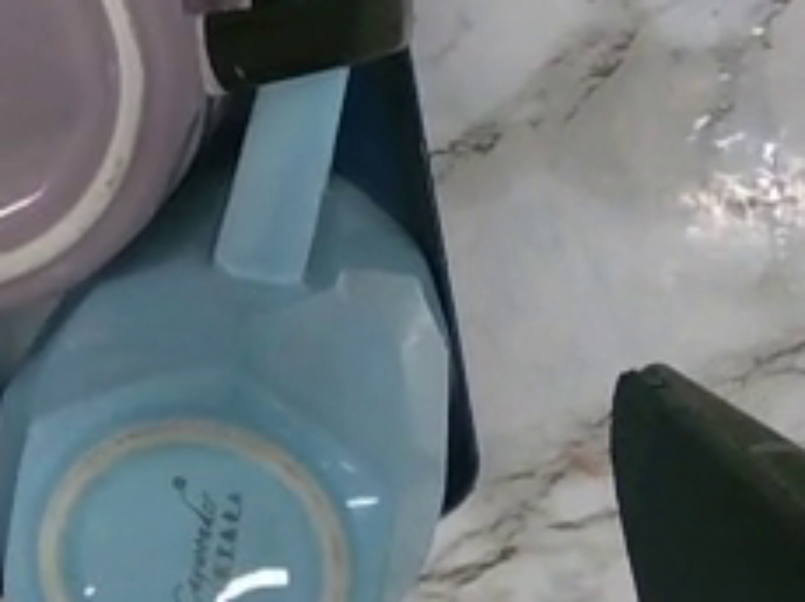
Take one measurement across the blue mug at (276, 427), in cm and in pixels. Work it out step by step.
True size ≈ 7.1 cm
Endpoints: (105, 274), (425, 562)
Apparent size = √((425 − 105)² + (562 − 274)²) = 431 px
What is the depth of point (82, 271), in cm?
22.5
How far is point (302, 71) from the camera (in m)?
0.236
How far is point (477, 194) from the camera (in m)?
0.305
